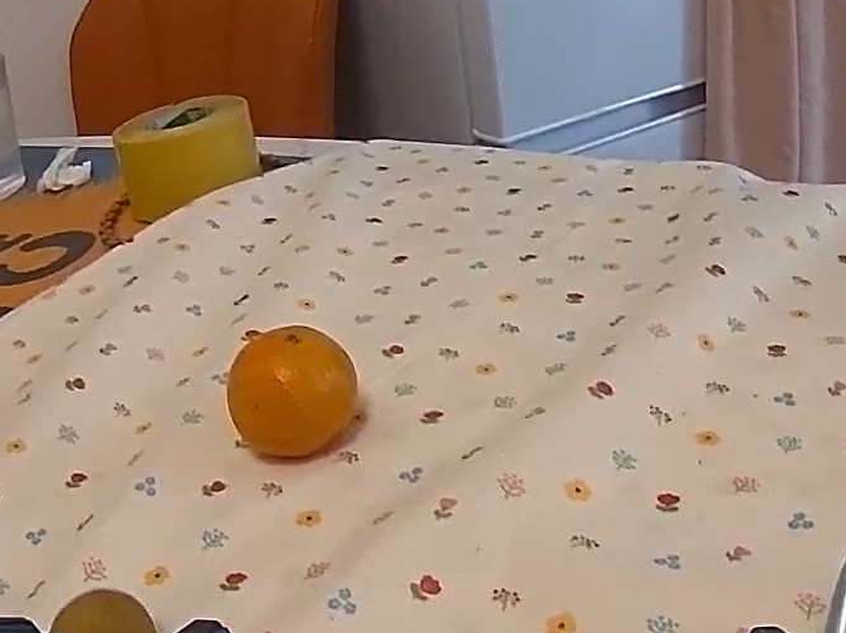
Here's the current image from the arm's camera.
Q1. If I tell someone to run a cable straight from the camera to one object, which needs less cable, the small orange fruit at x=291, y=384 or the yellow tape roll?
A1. the small orange fruit

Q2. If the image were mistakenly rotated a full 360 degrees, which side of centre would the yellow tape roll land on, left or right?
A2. left

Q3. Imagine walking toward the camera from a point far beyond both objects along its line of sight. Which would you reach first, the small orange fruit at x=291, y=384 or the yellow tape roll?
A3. the yellow tape roll

